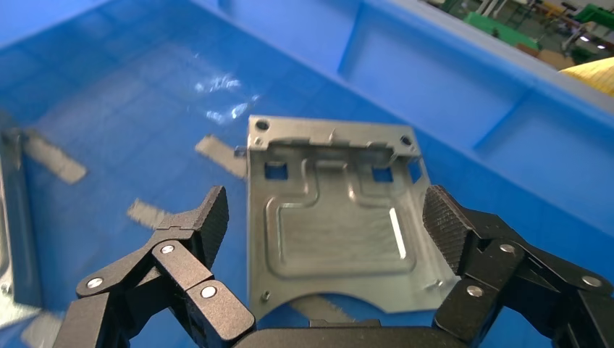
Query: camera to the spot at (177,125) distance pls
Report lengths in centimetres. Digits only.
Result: 22.4
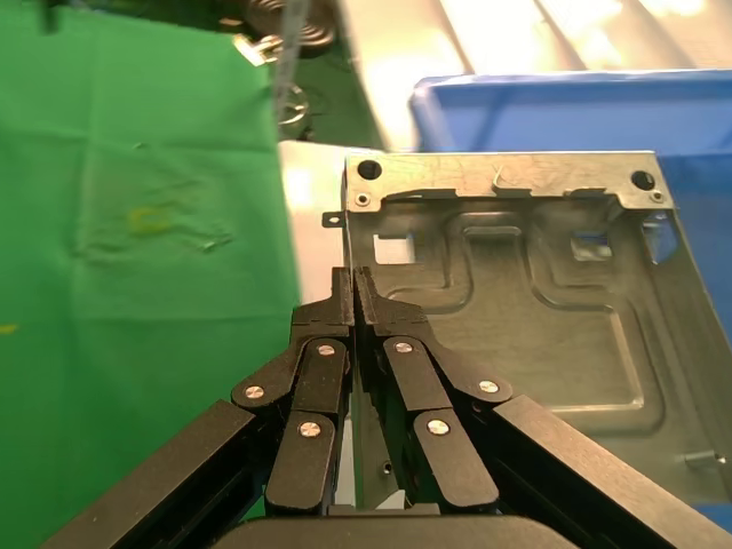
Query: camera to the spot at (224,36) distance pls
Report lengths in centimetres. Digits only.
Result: 86.2
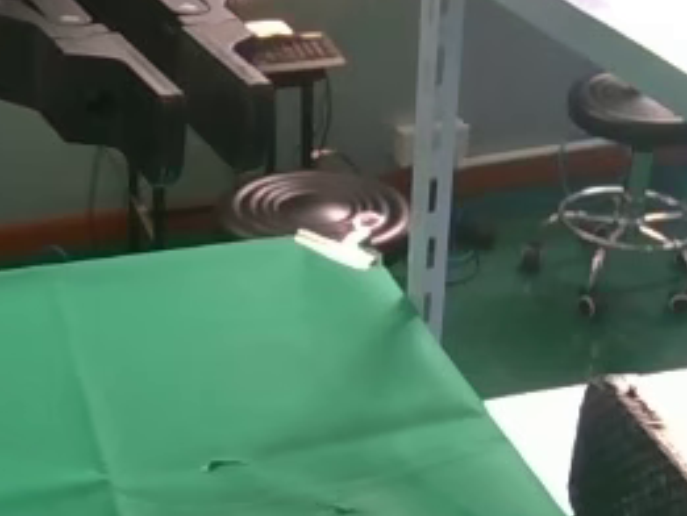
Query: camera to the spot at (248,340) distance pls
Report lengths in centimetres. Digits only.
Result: 88.4
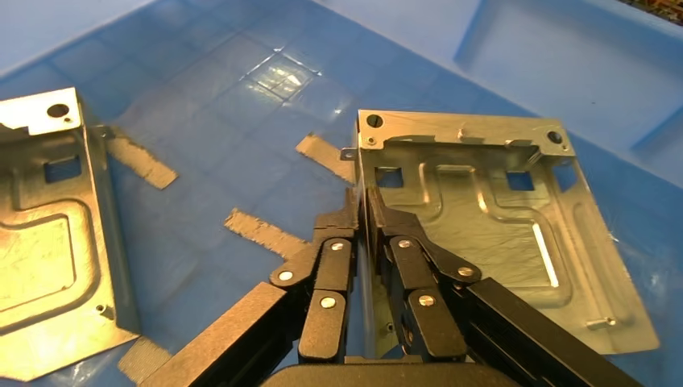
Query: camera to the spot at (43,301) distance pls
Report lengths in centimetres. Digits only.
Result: 14.9
